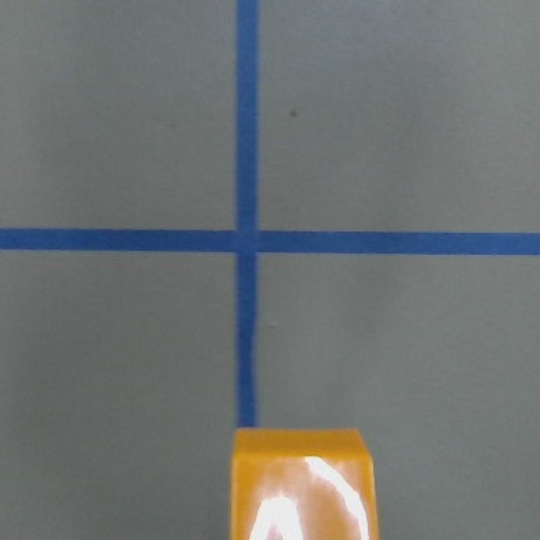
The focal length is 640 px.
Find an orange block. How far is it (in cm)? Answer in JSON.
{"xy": [303, 484], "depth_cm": 13.9}
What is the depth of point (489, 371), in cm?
29.0
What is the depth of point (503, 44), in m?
0.281
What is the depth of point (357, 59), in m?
0.286
